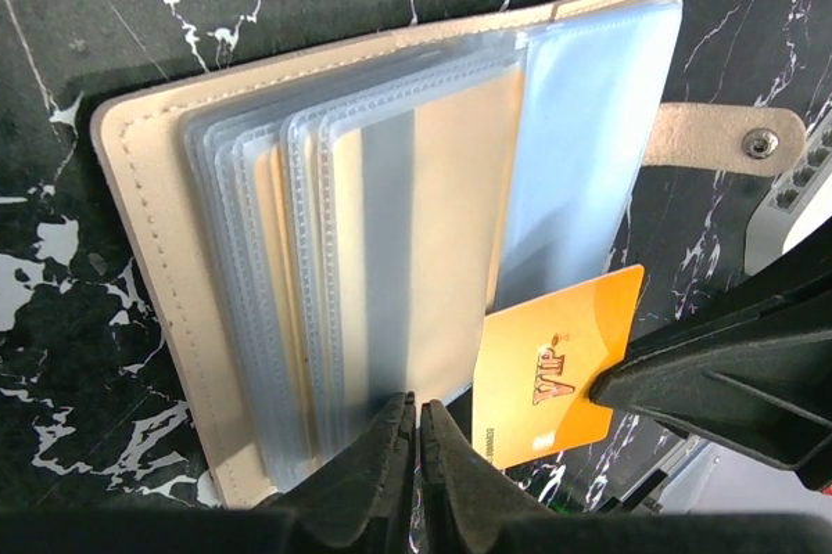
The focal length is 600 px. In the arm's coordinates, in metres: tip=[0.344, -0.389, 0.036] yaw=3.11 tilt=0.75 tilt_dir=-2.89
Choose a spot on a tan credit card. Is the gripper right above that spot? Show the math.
Tan credit card: pixel (553, 340)
Where the gripper would land: (358, 363)
Offset right in the image ≈ 0.053 m
Offset up in the image ≈ -0.005 m (measured in the arm's xy plane; from this camera angle, the point appears above the landing spot)
Image right, in the arm's axes = (cos(yaw), sin(yaw)) = (cos(3.11), sin(3.11)) = (-1.000, 0.032)
Image up, in the arm's axes = (-sin(yaw), cos(yaw)) = (-0.032, -1.000)
Move = offset right × image right + offset up × image up = 0.053 × (-1.000, 0.032) + (-0.005) × (-0.032, -1.000) = (-0.053, 0.007) m
New position = tip + move = (0.344, -0.389) + (-0.053, 0.007) = (0.291, -0.382) m
Length of the move = √((-0.053)² + 0.007²) = 0.053 m
Lined up (within 0.02 m)? 0.053 ≥ 0.02, so no
